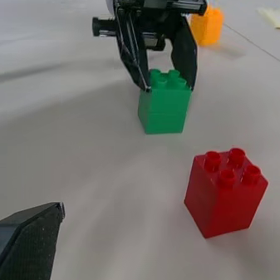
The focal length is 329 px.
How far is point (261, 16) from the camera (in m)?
0.569
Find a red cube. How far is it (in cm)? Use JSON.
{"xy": [225, 190], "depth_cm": 17.7}
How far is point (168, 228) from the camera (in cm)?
19.6
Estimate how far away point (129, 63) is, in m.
0.254
